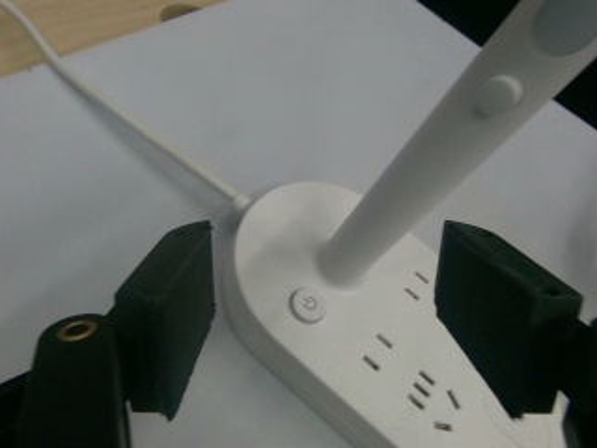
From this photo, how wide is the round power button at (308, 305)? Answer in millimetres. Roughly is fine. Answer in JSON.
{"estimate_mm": 16}
